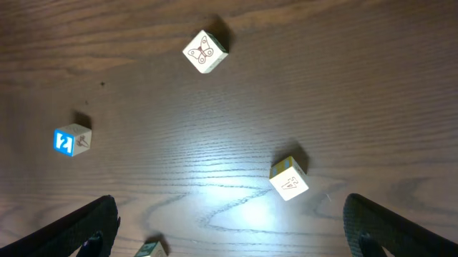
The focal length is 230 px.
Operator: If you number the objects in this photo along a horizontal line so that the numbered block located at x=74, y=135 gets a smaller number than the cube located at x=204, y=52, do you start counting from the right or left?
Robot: left
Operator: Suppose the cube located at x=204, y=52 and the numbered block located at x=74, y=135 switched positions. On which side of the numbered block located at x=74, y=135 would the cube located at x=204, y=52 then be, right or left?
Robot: left
